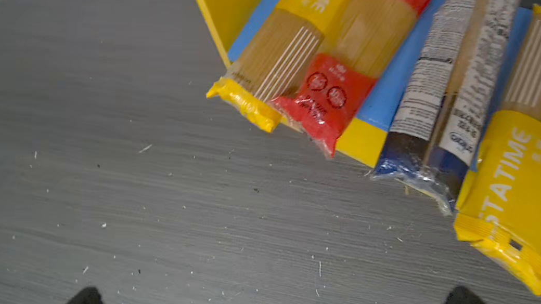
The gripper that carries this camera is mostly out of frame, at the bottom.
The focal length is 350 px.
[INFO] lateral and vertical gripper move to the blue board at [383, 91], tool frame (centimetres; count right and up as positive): (12.0, -7.4)
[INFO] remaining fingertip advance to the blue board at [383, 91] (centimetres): 28.6
